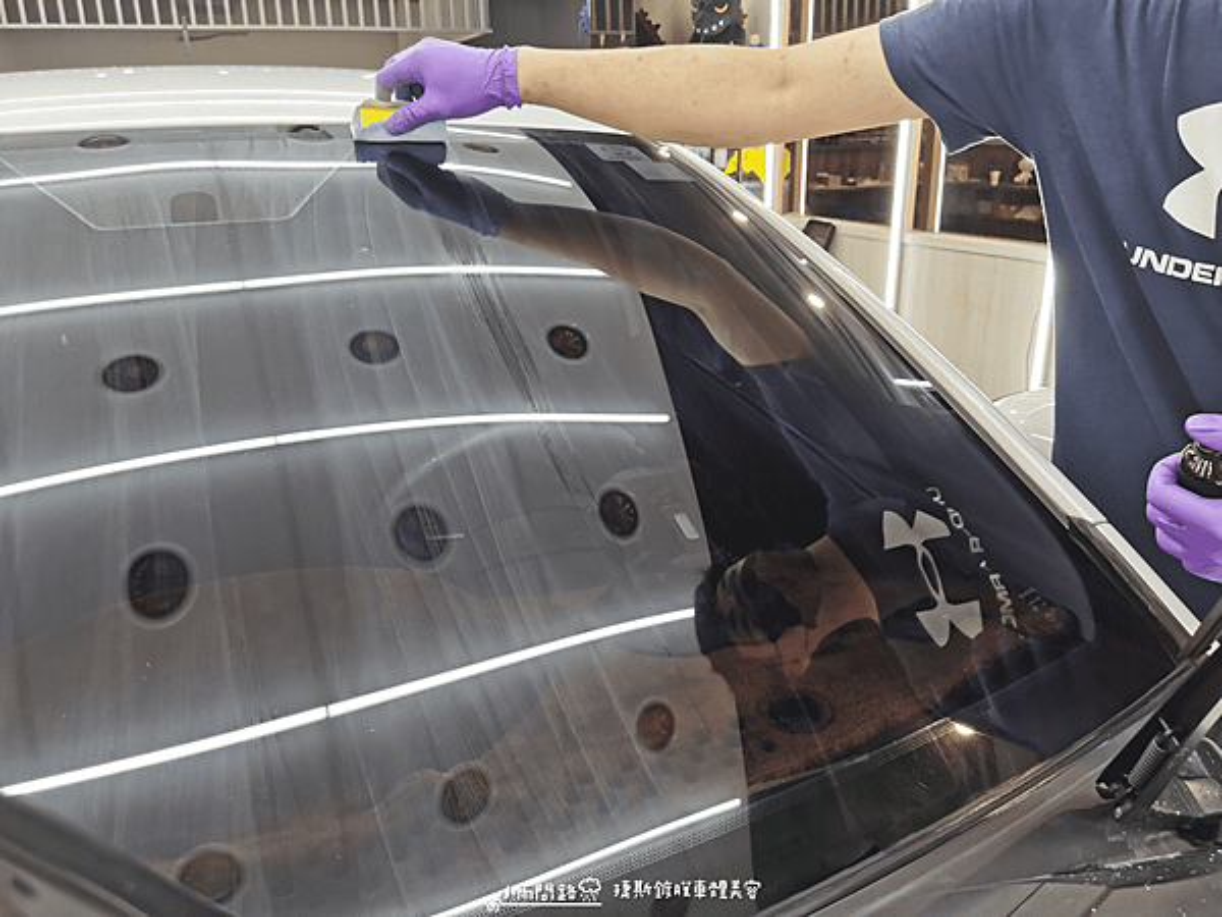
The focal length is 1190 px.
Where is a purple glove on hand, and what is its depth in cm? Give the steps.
Position in the image: (451, 82)
Opposite edges: (379, 86), (516, 74)
Size in the image = √((516 - 379)² + (86 - 74)²) = 138 px
Actual size ≈ 17.0 cm
Depth = focal length × actual size / size in the image = 1190 × 17.0 / 138 = 146.6 cm
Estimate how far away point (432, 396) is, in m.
1.072
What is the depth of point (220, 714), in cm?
87.9
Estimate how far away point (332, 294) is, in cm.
112.3
